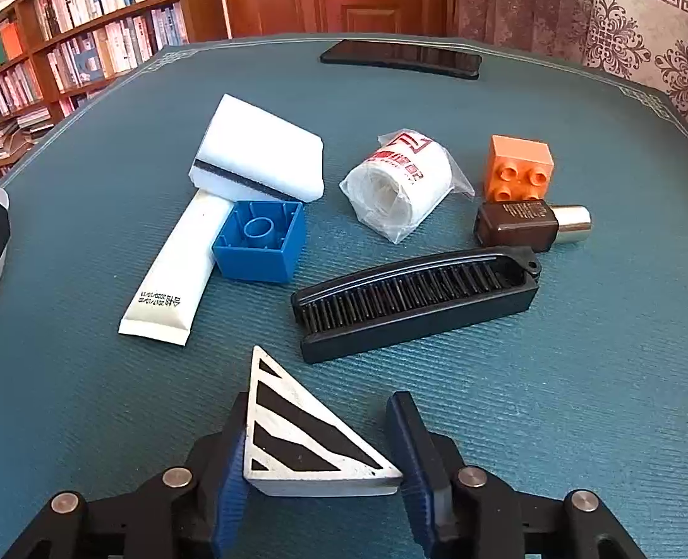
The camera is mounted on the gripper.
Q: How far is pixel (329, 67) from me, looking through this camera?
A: 14.0 inches.
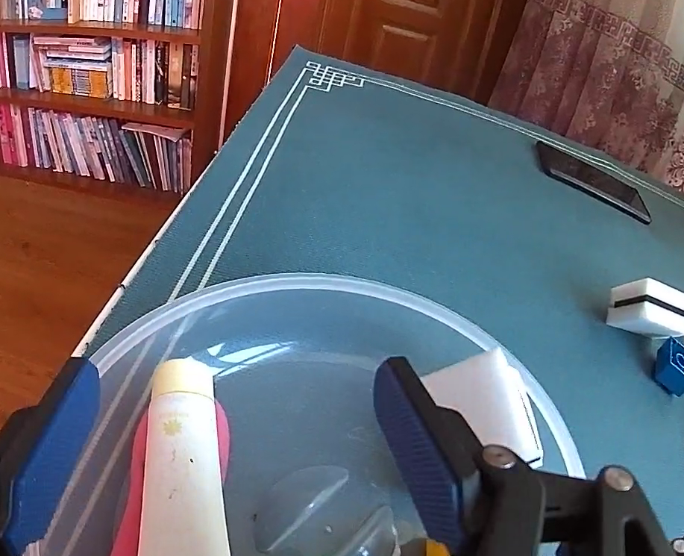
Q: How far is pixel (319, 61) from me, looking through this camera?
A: 21.4 inches.
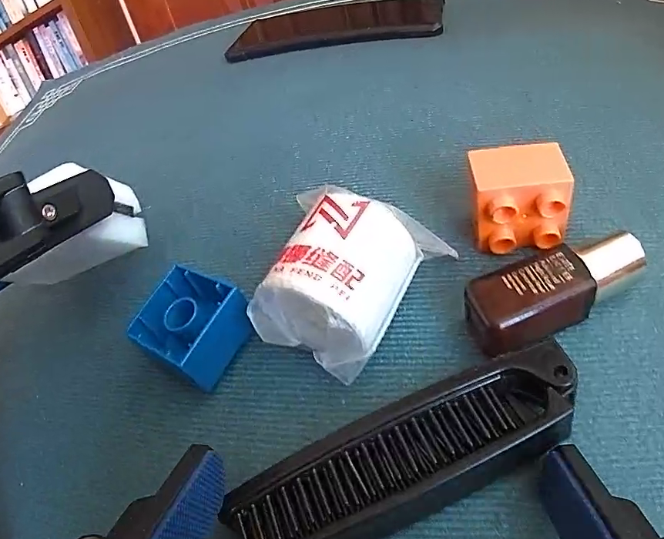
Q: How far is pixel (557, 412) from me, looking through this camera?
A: 4.1 inches.
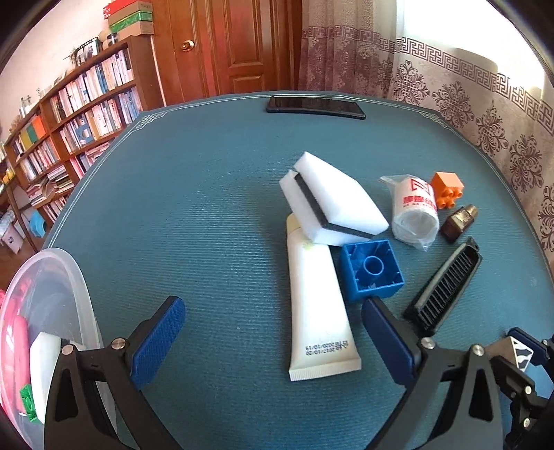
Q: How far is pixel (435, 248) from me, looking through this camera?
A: 5.4 inches.
